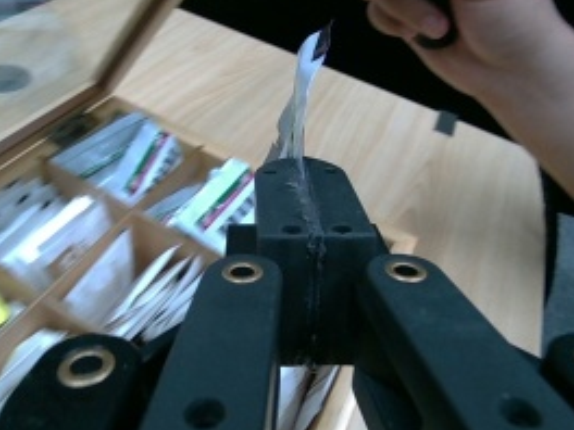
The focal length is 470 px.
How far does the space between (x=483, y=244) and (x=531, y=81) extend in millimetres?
161

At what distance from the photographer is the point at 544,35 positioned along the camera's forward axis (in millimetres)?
276

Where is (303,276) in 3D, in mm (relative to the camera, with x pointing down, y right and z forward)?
(11, 3, 88)

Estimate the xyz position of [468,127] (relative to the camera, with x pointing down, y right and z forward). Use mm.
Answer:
(-100, 204, 543)

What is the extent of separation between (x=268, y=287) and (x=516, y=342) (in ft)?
1.10

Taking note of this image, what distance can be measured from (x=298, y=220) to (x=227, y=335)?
36 mm

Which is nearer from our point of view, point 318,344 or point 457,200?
point 318,344

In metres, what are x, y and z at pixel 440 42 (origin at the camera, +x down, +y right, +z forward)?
(-0.108, 0.095, 0.297)

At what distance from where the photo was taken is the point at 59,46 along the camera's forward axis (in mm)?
242

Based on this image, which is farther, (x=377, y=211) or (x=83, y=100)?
(x=377, y=211)

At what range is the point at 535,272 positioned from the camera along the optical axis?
0.40 m

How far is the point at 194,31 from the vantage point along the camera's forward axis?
0.56m

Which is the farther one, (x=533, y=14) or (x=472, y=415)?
(x=533, y=14)

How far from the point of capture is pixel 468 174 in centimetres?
48.0

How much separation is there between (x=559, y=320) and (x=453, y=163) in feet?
3.26

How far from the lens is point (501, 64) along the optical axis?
291 mm

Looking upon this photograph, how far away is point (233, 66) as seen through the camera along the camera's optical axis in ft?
1.73

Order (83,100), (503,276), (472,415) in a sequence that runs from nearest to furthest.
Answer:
1. (472,415)
2. (83,100)
3. (503,276)

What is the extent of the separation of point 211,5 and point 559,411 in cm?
70.2

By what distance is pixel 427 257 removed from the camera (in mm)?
389

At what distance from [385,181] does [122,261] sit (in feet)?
0.88

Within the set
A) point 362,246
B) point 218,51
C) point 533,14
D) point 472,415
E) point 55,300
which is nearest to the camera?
point 472,415

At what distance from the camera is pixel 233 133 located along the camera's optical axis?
44.6 cm
